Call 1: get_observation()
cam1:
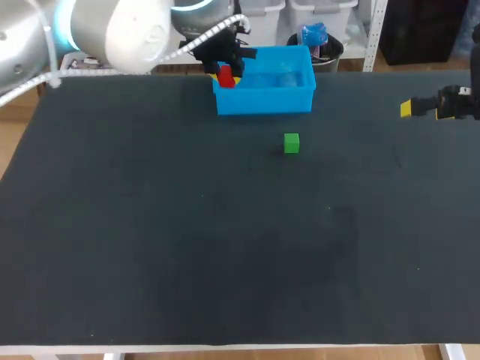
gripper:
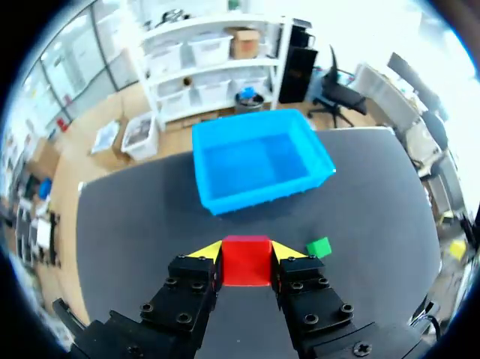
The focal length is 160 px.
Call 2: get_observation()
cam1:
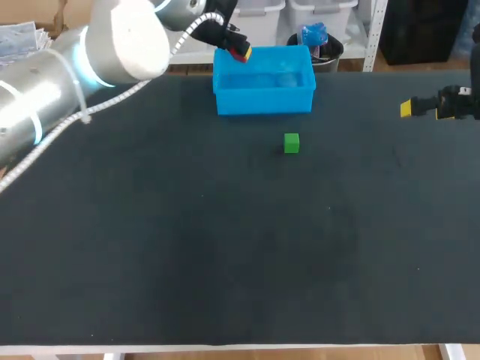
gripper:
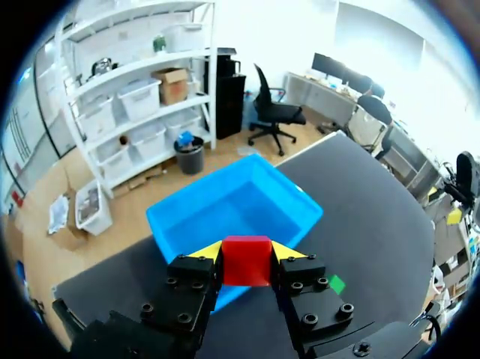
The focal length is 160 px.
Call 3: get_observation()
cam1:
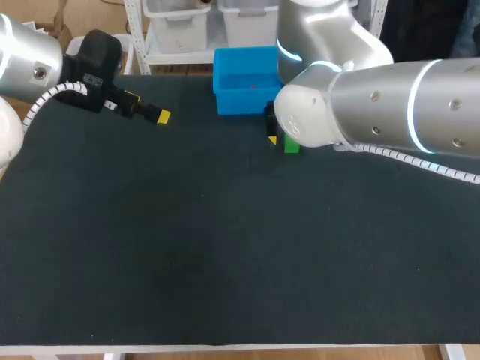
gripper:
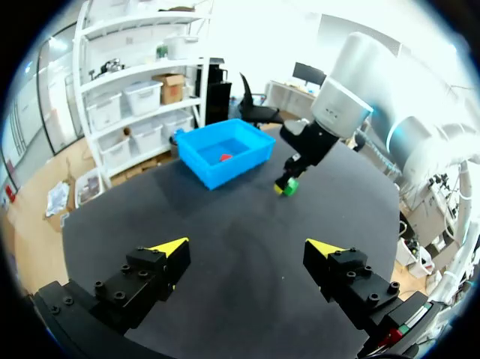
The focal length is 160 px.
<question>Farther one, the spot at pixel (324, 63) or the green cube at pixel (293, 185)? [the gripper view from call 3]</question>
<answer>the spot at pixel (324, 63)</answer>
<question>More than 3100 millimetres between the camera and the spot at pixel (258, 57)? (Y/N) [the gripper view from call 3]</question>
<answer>N</answer>
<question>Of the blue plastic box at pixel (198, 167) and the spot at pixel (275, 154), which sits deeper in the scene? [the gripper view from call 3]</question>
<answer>the spot at pixel (275, 154)</answer>
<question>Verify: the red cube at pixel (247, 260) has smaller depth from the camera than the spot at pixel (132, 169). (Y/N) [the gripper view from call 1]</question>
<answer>Y</answer>
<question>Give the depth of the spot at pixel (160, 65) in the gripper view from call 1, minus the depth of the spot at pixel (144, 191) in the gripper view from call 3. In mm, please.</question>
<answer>446 millimetres</answer>
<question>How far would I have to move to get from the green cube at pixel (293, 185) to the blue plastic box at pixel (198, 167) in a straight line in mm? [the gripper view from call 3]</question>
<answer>roughly 231 millimetres</answer>
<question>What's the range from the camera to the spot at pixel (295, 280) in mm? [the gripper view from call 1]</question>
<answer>roughly 63 millimetres</answer>
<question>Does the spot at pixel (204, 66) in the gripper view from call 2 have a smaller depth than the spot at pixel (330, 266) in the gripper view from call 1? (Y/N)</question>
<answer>N</answer>
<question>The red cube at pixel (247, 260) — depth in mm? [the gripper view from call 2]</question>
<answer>roughly 97 millimetres</answer>
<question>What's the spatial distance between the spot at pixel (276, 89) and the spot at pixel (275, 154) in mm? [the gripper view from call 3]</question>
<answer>roughly 2769 millimetres</answer>
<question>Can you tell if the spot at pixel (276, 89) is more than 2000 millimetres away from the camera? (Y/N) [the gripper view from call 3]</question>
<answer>Y</answer>
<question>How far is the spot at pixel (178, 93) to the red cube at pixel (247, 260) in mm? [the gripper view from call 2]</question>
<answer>roughly 1226 millimetres</answer>
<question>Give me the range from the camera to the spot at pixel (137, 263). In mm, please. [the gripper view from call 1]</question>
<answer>roughly 218 millimetres</answer>
